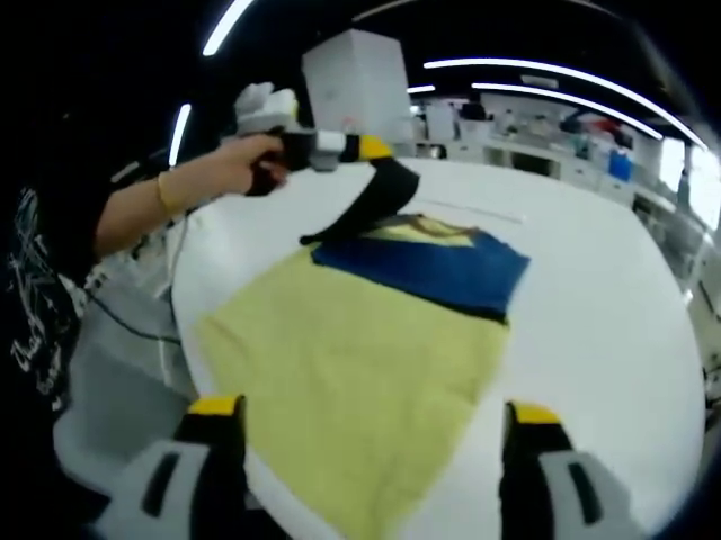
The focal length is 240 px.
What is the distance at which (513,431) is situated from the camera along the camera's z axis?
2.72 inches

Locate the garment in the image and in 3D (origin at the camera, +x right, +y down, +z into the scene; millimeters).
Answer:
(372, 360), at (3, 66, 216)

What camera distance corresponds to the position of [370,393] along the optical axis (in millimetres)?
189

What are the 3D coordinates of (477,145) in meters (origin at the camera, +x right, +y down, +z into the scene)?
(1.049, -1.413, 1.815)

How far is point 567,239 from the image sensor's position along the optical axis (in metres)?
0.33

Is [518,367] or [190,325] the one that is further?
[190,325]

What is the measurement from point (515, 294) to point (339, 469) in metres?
0.26

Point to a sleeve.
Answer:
(366,208)

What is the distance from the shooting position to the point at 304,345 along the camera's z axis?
242 mm

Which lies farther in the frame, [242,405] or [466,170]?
[466,170]

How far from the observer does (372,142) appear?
230 mm

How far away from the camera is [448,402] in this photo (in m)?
0.17

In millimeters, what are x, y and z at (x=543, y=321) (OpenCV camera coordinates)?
(192, 34, 209)

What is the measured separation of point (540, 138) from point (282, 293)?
3.94 meters

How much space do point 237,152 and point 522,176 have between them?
3.048ft

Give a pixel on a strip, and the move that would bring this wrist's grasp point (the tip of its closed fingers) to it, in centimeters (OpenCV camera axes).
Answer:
(479, 214), offset (21.9, -21.6, 31.3)

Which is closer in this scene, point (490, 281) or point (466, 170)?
point (490, 281)

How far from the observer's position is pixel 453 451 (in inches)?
5.36

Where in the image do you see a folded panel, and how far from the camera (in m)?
(434, 270), 0.303 m

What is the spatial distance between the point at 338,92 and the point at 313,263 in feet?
9.79

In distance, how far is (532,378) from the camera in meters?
0.17
